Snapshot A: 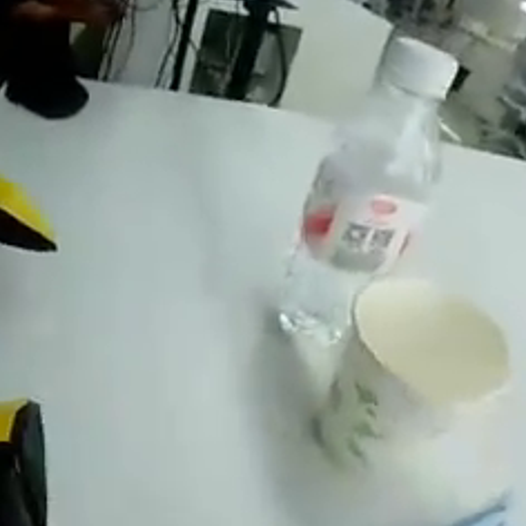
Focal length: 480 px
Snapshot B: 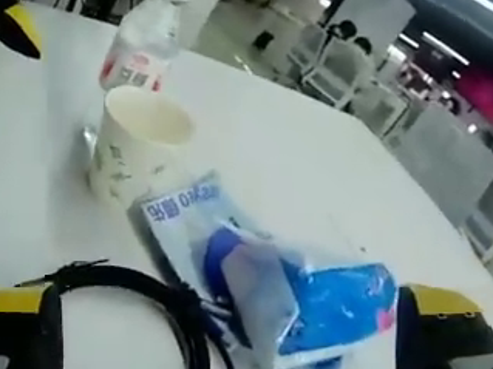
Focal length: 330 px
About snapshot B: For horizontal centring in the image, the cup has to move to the right.
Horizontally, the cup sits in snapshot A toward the right.
